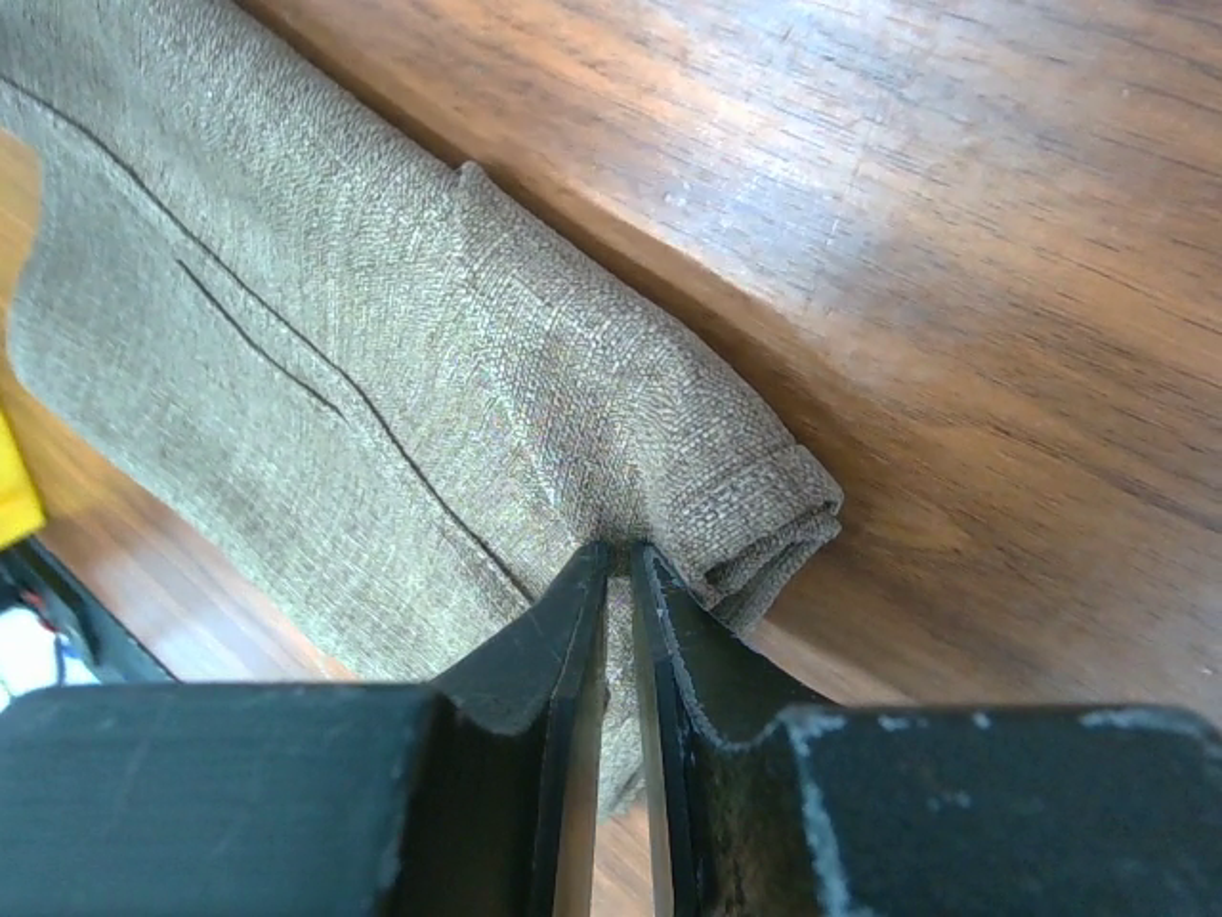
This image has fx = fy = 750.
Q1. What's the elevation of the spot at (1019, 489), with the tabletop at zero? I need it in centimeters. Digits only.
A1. 0.0

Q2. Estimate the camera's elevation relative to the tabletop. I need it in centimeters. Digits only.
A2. 10.2

